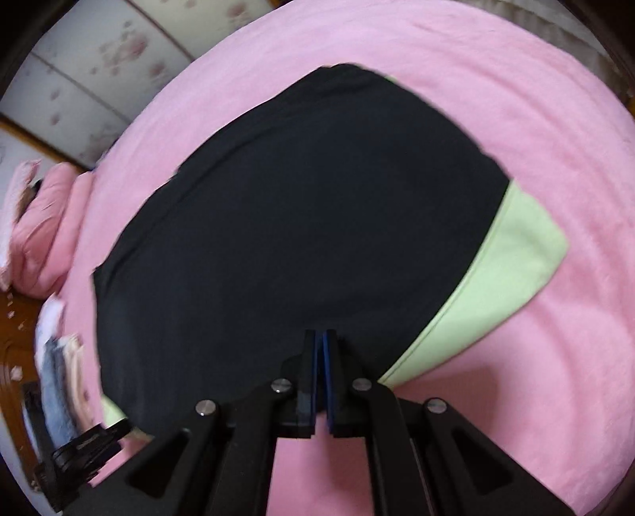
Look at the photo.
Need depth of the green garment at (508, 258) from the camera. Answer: 11.8 cm.
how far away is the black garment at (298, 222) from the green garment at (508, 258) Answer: 14.4 cm.
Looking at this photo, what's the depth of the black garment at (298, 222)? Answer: 16.7 cm.
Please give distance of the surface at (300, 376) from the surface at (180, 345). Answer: 14.0 cm.
